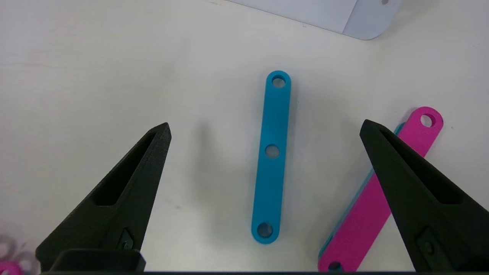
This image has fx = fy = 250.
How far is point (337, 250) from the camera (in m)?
0.148
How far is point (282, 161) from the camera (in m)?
0.167
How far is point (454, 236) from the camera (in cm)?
6.8
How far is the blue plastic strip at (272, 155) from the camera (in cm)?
17.1
